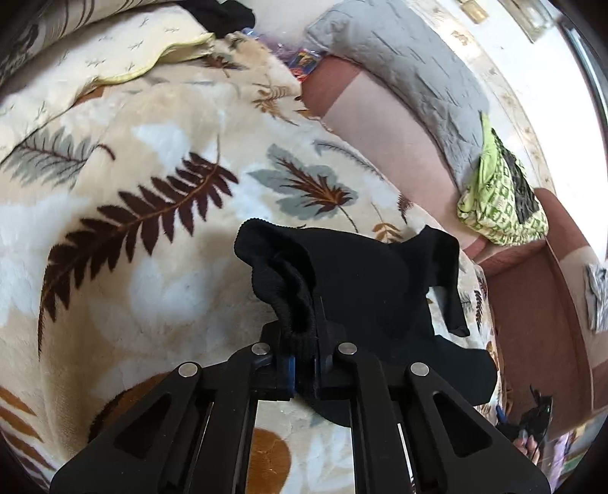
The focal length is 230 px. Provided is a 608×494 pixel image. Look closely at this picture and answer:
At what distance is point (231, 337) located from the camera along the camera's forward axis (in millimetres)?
137

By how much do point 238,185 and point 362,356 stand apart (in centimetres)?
18.6

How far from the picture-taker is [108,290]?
0.097 metres

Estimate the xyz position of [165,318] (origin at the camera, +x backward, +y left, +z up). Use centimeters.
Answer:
(-11.7, 8.0, -4.1)

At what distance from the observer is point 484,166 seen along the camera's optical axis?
460 millimetres

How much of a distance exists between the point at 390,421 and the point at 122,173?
173 millimetres

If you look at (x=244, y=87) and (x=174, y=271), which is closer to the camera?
(x=174, y=271)

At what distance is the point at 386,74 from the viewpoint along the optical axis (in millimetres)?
408

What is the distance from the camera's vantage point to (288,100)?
1.401ft

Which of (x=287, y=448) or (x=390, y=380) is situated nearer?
(x=390, y=380)

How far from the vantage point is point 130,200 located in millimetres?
116

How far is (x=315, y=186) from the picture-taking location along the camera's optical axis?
285 millimetres

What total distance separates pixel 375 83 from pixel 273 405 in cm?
62.1

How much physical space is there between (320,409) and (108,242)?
17.2 centimetres

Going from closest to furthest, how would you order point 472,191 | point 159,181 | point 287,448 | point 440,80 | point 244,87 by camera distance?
point 287,448 → point 159,181 → point 244,87 → point 440,80 → point 472,191

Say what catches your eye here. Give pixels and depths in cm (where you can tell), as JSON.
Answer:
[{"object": "sofa", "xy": [379, 124], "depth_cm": 48.7}, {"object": "leafy blanket", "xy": [160, 265], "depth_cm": 13.1}, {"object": "black pants", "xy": [364, 281]}]

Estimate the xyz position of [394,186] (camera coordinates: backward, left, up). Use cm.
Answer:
(-56.7, -24.8, 16.6)

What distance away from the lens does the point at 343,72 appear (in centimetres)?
43.4
